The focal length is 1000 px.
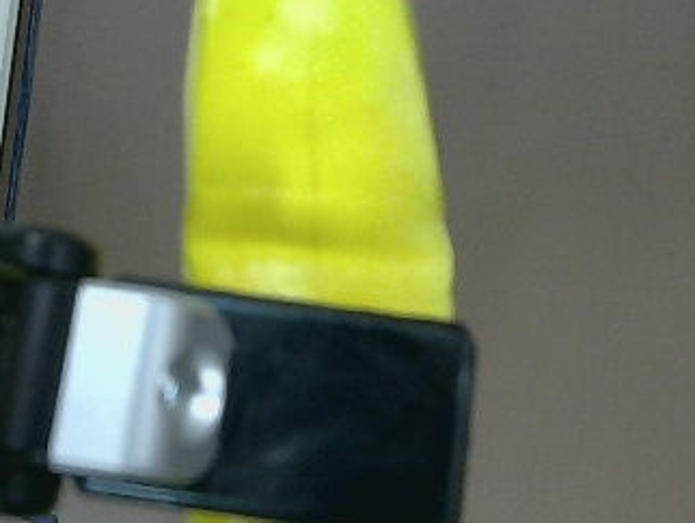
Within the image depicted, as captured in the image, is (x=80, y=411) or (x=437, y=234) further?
(x=437, y=234)

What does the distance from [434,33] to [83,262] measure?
34.9 centimetres

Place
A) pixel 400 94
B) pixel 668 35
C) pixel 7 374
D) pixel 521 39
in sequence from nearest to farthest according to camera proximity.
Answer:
pixel 7 374
pixel 400 94
pixel 668 35
pixel 521 39

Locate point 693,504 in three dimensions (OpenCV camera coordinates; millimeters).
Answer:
(121, 85, 373)

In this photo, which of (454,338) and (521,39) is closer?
(454,338)

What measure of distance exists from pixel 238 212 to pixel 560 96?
0.30 meters

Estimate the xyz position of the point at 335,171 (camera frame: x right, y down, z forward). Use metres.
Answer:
(-0.001, -0.011, 0.121)

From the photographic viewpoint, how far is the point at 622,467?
0.39 meters

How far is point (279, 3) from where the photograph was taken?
0.12 m

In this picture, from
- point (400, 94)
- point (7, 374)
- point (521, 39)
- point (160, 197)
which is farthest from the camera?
point (160, 197)

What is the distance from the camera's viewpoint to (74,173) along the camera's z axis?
1.796 feet

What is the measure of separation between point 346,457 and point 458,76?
33.8cm

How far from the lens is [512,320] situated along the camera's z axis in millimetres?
410

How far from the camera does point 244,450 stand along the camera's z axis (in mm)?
102

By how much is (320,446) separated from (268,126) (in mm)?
40

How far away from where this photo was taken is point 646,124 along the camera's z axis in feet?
1.26

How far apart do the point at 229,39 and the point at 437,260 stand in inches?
1.50

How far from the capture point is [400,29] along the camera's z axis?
12.9 cm

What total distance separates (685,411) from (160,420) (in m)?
0.31

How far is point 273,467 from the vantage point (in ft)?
0.34

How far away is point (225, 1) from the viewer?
128 mm

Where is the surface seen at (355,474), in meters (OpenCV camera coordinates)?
(0.001, 0.022, 0.105)

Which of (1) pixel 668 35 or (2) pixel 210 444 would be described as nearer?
(2) pixel 210 444
